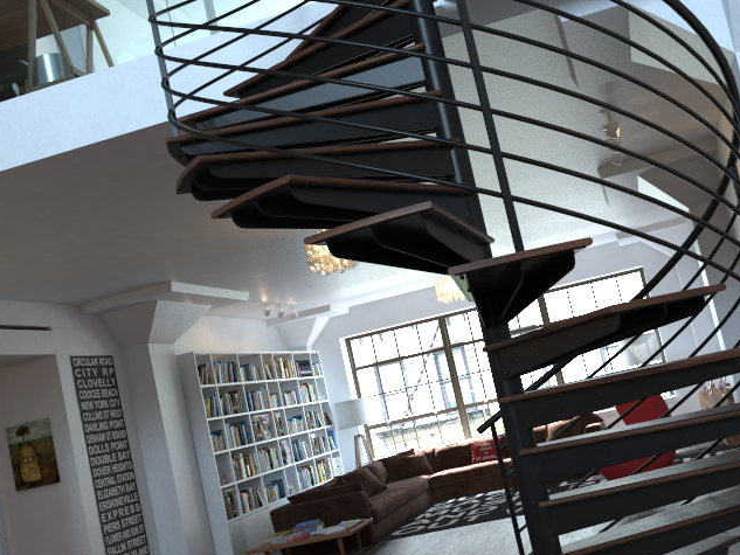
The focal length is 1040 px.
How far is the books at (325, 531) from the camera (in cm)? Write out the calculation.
Endpoints: (308, 534), (345, 528)
Physical size ≈ 37.1 cm
Size in the image = √((345 − 308)² + (534 − 528)²) = 37 px
Depth = focal length × physical size / size in the image = 1040 × 37.1 / 37 = 1042.8 cm
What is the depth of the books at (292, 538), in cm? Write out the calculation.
Endpoints: (270, 542), (309, 534)
Physical size ≈ 40.3 cm
Size in the image = √((309 − 270)² + (542 − 534)²) = 40 px
Depth = focal length × physical size / size in the image = 1040 × 40.3 / 40 = 1047.8 cm
